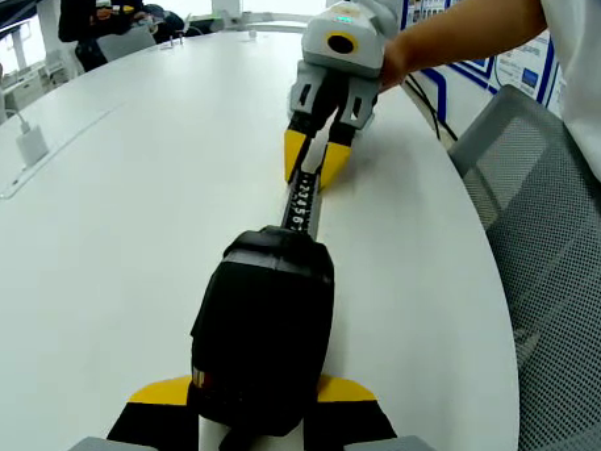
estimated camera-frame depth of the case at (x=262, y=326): 2.9 in.
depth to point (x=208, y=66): 24.4 in.
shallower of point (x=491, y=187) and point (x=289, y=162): Point (x=289, y=162).
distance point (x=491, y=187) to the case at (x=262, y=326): 15.3 in.
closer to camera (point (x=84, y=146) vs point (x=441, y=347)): Point (x=441, y=347).
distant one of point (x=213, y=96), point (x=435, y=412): Point (x=213, y=96).
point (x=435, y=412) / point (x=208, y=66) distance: 31.3 in.
